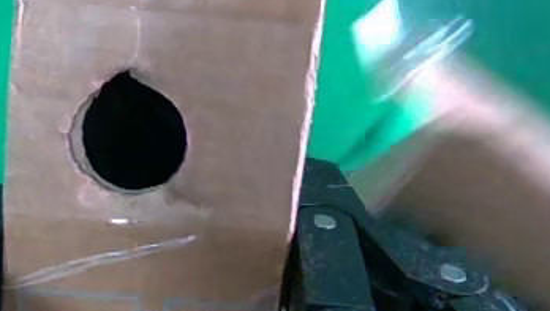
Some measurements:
1. I need to know which of the point at (62, 169) and the point at (538, 18) is farther from the camera. Reply in plain English.
That's the point at (538, 18).
2. Where along the depth axis is the point at (228, 65), counting from the camera? Reply in plain English.
10.9 centimeters or so.
3. What depth would a depth sensor at the camera report for the point at (179, 86)? Reply in plain English.
About 10.9 centimeters from the camera.
4. Of the two, the point at (245, 51) and the point at (373, 30), which one is farther back? Reply in plain English.
The point at (373, 30) sits farther back.
5. How distant is the point at (364, 18) from the point at (245, 51)? Reply in plain English.
Straight line: 45.6 centimeters.
6. camera to the point at (364, 18) distance pls
Reply in plain English.
It's about 55.1 centimeters away.
